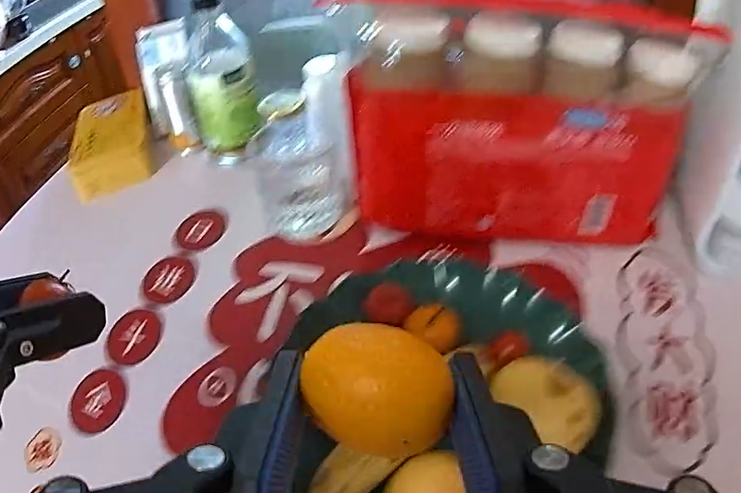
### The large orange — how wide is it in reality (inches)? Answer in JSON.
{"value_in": 1.4}

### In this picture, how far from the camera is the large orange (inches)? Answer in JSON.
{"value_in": 4.1}

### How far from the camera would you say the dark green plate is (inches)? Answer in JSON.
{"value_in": 14.4}

